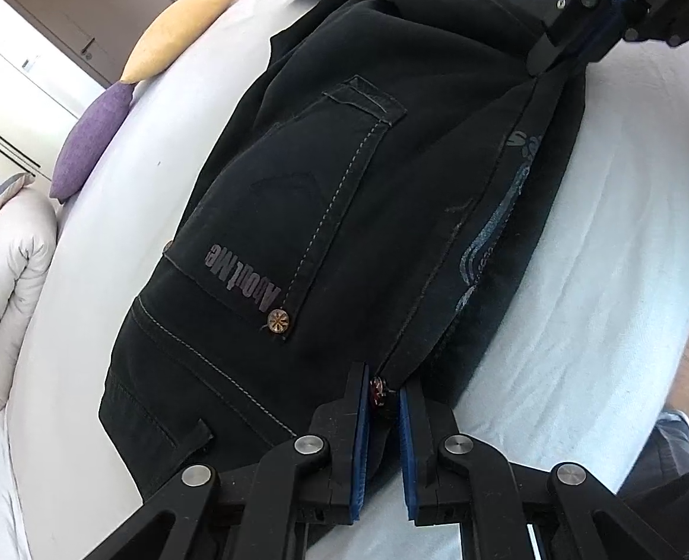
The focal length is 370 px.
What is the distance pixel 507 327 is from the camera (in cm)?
14.1

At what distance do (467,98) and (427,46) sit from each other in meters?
0.06

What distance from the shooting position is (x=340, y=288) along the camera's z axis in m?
0.16

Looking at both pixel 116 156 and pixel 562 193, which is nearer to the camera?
pixel 562 193

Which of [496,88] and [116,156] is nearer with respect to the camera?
[496,88]

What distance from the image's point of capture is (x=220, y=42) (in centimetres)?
58.7

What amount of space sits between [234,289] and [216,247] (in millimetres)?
28

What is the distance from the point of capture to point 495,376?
0.445ft

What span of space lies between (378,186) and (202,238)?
0.10m

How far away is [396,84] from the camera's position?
19.4 cm

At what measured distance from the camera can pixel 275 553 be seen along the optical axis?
0.05m

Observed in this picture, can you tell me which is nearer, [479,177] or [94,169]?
[479,177]

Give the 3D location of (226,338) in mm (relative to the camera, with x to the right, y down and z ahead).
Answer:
(-57, 28, 169)

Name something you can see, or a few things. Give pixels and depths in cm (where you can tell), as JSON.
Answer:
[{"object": "white bed", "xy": [600, 312]}, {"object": "black pants", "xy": [333, 205], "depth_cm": 17.4}]

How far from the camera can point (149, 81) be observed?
894 mm

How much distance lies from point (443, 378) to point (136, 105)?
3.496 feet

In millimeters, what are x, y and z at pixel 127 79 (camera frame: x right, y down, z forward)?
(-585, -517, 742)

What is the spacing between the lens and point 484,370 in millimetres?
140
